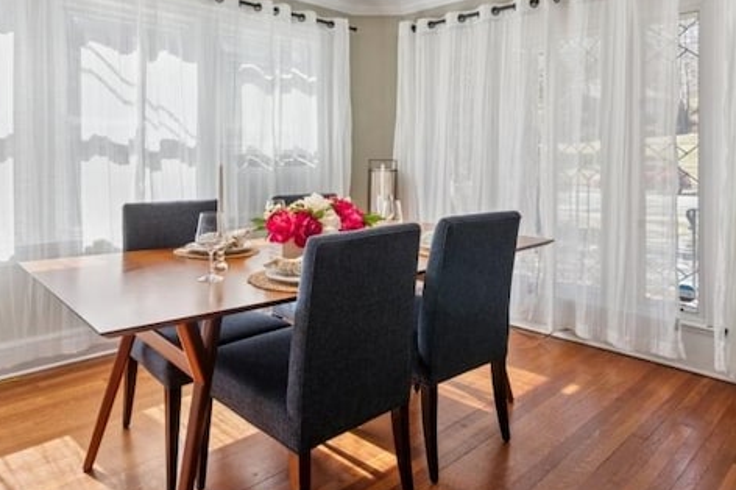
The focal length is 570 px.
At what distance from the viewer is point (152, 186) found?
10.9ft

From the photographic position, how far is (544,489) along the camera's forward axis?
82.1 inches

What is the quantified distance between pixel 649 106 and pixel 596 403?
5.31 ft

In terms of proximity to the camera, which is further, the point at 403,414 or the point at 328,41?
the point at 328,41

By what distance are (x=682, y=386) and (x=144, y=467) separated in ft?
8.55

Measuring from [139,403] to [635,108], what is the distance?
302cm

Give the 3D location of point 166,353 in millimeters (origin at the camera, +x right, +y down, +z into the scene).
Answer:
(-661, 352, 1871)

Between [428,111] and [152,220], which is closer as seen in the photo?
[152,220]

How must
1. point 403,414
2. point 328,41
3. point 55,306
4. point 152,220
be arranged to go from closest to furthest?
point 403,414, point 152,220, point 55,306, point 328,41

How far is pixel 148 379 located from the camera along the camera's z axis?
9.91 ft

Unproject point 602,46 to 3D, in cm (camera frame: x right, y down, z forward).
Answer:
(136, -115, 325)

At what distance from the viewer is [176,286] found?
70.8 inches

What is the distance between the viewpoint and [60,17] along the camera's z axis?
9.53 feet

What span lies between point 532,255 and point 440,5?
1.98 metres

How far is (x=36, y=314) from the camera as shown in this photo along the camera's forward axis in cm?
303

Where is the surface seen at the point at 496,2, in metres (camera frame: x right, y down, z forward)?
(0.88, -1.66, 3.83)

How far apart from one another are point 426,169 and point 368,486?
263 centimetres

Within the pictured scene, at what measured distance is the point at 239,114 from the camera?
12.2ft

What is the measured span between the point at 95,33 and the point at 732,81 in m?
3.32

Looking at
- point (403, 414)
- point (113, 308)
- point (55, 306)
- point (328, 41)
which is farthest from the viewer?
point (328, 41)

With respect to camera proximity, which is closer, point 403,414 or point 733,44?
point 403,414

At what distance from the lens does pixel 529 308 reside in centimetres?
380

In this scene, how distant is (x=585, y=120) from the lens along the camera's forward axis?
3384 mm
